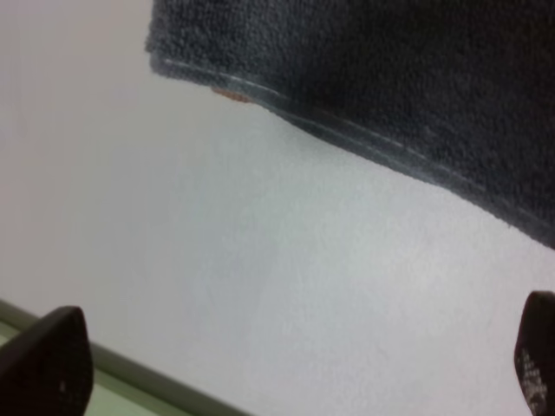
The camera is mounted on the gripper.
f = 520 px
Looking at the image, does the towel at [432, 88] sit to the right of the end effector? yes
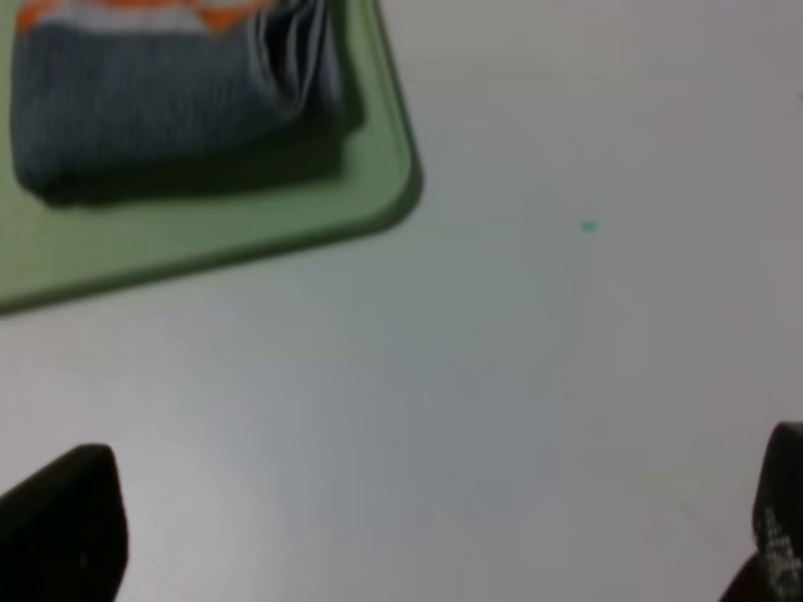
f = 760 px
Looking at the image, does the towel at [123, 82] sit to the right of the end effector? no
